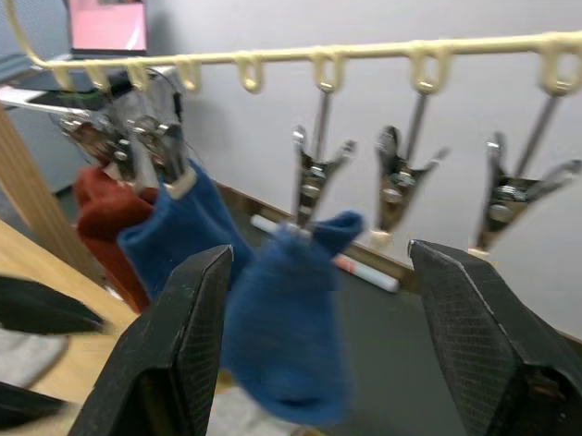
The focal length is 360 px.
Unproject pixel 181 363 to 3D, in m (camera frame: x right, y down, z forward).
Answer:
(-0.019, 0.025, 0.062)

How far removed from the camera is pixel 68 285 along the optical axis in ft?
1.304

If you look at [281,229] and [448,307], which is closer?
[448,307]

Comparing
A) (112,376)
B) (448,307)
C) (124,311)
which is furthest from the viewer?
(124,311)

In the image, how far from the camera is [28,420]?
0.133m

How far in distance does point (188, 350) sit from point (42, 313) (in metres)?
0.127

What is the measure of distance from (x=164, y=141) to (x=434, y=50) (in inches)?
5.44

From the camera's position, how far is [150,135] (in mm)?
200

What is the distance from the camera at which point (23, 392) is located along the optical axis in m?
0.140

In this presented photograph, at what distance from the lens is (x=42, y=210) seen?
0.475 meters

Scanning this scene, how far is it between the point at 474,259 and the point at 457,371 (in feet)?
0.081

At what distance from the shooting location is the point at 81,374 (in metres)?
0.315

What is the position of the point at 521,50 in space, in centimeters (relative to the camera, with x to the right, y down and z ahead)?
(8.0, -5.8, 12.3)

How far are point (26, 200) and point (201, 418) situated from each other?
1.656ft

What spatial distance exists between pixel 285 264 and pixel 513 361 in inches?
5.21

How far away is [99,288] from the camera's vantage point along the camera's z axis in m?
0.389

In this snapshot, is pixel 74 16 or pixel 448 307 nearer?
pixel 448 307

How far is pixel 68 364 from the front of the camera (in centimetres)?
32.2

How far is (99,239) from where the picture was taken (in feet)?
0.750

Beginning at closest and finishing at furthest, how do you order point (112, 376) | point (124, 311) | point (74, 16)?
point (112, 376) < point (124, 311) < point (74, 16)

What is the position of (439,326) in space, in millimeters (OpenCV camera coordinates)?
(35, 26, 85)

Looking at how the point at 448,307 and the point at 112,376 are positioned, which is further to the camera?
the point at 448,307

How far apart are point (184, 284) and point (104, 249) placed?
18.7 cm
